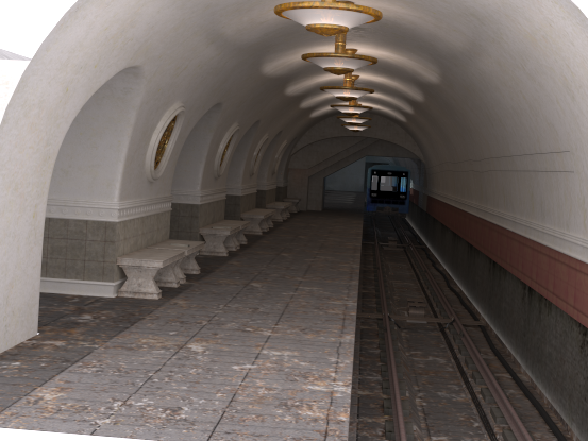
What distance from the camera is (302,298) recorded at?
1317cm

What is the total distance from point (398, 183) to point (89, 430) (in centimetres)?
4227

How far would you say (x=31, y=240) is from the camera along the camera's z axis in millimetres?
9092

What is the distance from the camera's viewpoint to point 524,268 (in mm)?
14109

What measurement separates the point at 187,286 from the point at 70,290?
196cm

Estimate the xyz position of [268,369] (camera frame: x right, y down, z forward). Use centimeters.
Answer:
(-23, 133, 853)

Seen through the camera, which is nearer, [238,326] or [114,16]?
[114,16]

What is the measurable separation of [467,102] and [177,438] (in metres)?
11.3

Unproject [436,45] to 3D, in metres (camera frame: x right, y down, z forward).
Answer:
(2.07, -2.55, 13.61)

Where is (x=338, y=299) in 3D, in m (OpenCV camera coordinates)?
(0.62, 1.10, 13.27)

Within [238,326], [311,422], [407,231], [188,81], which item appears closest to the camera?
[311,422]

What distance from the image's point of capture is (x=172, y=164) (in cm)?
1510

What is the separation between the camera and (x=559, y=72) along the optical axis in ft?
30.4

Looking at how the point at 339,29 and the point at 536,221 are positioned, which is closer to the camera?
the point at 339,29

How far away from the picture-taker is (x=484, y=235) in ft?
62.3

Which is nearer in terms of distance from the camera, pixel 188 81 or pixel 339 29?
pixel 339 29

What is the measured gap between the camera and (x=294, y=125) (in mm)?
30440

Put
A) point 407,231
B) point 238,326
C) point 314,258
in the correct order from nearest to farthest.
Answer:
point 238,326
point 314,258
point 407,231

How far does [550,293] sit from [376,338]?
4.56 meters

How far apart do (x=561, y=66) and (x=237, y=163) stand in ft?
50.9

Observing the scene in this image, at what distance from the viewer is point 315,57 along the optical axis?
1205 centimetres

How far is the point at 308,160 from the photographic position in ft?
123

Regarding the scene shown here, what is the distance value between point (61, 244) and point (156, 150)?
2.18 metres
